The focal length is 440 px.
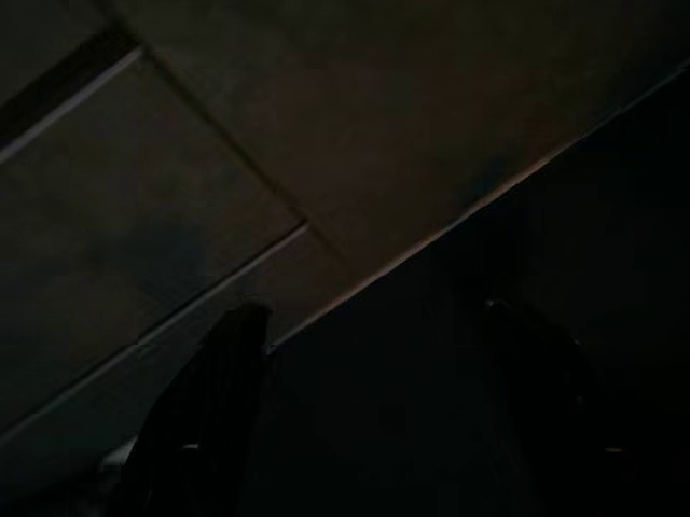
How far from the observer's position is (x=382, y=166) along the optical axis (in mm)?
435

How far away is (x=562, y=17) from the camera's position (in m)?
0.400

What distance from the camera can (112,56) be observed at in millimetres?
227

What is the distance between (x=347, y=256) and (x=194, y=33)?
36.1 cm

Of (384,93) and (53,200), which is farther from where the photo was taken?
(384,93)

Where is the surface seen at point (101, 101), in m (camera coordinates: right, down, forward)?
(-0.137, -0.086, 0.242)

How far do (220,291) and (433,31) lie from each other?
0.315 meters

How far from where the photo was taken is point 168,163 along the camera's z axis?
297 mm

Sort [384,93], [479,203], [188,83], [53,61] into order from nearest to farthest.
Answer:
1. [53,61]
2. [188,83]
3. [384,93]
4. [479,203]

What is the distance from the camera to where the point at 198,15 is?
232 millimetres

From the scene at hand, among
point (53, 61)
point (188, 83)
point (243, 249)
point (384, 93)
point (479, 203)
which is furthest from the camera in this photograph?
point (479, 203)

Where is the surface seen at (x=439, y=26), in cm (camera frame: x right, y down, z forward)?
(6.8, -17.4, 32.9)

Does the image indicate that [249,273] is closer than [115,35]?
No

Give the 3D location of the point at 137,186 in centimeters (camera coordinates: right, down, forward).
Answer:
(-14.4, -4.8, 29.9)

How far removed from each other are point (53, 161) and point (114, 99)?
0.054 m

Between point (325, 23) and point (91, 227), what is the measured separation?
0.211 metres

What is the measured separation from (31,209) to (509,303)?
0.295 meters

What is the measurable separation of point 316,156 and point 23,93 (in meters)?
0.203

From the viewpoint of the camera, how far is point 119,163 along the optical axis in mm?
278

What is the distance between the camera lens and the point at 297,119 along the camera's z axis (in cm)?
32.6

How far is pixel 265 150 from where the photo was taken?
0.334 metres

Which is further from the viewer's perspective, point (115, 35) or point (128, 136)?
point (128, 136)

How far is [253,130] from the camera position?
313 mm
